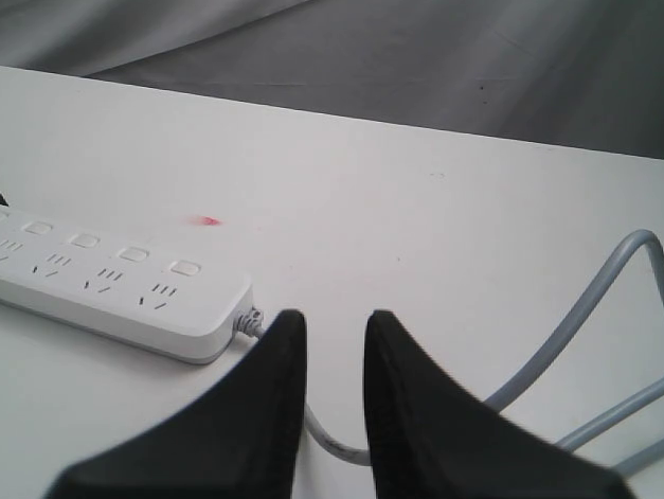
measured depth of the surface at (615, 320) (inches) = 16
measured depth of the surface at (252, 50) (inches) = 47
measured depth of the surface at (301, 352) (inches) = 4
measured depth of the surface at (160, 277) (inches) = 14
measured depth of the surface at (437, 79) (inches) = 47
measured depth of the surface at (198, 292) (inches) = 14
